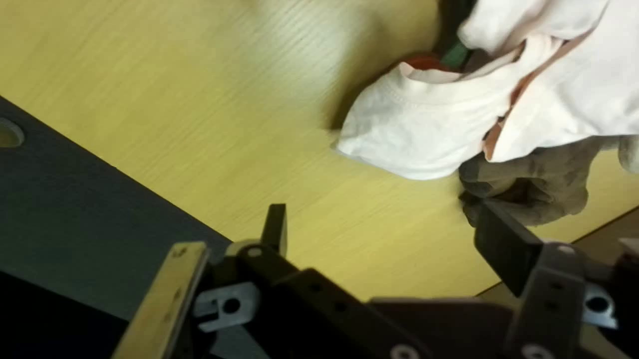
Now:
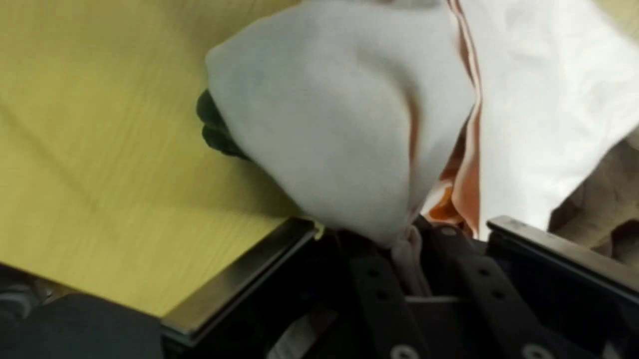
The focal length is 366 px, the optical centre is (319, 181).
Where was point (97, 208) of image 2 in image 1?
[84, 41]
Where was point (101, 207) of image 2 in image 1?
[89, 41]
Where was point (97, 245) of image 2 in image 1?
[74, 79]
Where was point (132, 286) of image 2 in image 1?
[99, 130]
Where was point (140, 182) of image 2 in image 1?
[137, 28]
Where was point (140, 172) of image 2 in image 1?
[140, 17]
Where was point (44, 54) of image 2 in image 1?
out of view
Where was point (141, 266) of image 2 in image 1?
[114, 113]
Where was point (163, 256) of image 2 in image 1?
[140, 109]
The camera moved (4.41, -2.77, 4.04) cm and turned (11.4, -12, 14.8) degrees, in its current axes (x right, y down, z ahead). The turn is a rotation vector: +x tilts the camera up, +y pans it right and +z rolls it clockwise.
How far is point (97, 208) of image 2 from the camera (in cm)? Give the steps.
Same point in image 1: (84, 41)
Lens distortion: small
With the camera's turn undone = (84, 41) rotated by (-11.4, 12, -14.8) degrees = (172, 175)
Parallax in x = 172 − 97 = 75 px
Pixels from centre = 172 − 319 = -147 px
Depth = (focal length × move right − pixels from centre × move ahead) / parallax = (366 × 4.41 − (-147) × 4.04) / 75 = (1614.06 − (-593.88)) / 75 = 2207.94 / 75 = 29.4 cm
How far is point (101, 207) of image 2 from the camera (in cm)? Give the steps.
Same point in image 1: (89, 41)
Lens distortion: small
With the camera's turn undone = (89, 41) rotated by (-11.4, 12, -14.8) degrees = (176, 173)
Parallax in x = 176 − 101 = 75 px
Pixels from centre = 176 − 319 = -143 px
Depth = (focal length × move right − pixels from centre × move ahead) / parallax = (366 × 4.41 − (-143) × 4.04) / 75 = (1614.06 − (-577.72)) / 75 = 2191.78 / 75 = 29.2 cm
